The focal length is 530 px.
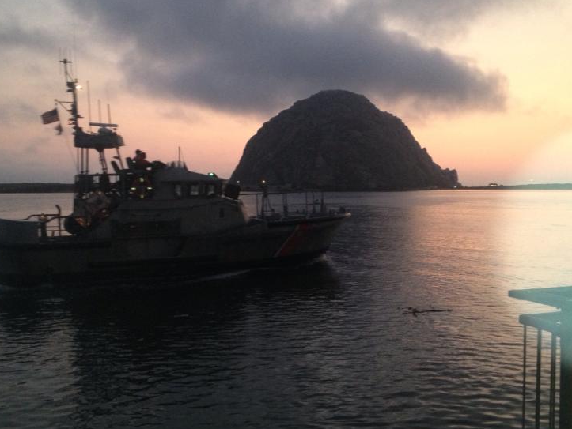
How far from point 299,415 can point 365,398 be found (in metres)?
2.11

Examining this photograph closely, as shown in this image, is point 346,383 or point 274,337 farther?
point 274,337

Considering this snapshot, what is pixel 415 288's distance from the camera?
107 feet

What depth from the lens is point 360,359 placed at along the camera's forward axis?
18.1 metres

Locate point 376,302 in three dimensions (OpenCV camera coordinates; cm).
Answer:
(485, 473, 2845)

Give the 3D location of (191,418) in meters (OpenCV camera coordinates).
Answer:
(-2.40, 5.16, 13.25)

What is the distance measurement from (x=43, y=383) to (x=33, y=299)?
15.1m

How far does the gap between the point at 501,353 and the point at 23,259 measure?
26.1 m

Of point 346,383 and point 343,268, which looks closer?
point 346,383

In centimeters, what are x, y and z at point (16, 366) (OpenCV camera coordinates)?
(-923, 520, 1794)

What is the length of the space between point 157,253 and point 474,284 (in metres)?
20.1

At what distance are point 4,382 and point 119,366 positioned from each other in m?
3.46

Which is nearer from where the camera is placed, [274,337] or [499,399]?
[499,399]

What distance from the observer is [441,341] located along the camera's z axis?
66.8ft

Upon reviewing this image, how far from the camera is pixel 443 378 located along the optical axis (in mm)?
15894

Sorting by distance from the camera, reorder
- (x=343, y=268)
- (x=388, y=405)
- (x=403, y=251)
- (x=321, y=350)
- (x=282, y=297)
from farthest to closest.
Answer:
1. (x=403, y=251)
2. (x=343, y=268)
3. (x=282, y=297)
4. (x=321, y=350)
5. (x=388, y=405)

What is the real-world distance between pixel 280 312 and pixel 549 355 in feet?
39.5

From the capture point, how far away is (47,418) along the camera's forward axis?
527 inches

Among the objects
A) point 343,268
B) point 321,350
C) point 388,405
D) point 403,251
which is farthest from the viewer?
point 403,251

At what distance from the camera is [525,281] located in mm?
35230

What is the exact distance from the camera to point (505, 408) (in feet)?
44.4

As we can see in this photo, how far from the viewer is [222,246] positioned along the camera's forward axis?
110 ft

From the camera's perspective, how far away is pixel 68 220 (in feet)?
106
